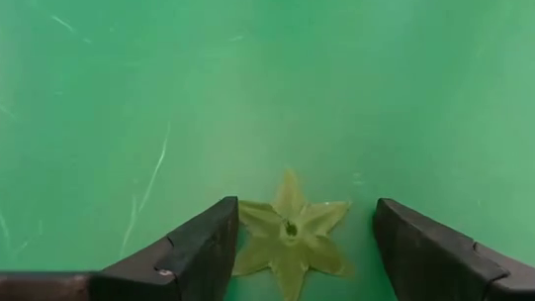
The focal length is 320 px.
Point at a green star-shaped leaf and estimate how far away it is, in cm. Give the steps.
Position in the image: (289, 246)
Endpoints: (239, 203), (344, 274)
Apparent size = √((344 - 239)² + (274 - 203)²) = 127 px
Physical size ≈ 4.1 cm
Depth = focal length × physical size / apparent size = 320 × 4.1 / 127 = 10.3 cm
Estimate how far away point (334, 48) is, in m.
0.136
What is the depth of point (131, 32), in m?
0.142
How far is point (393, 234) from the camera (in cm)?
9.0
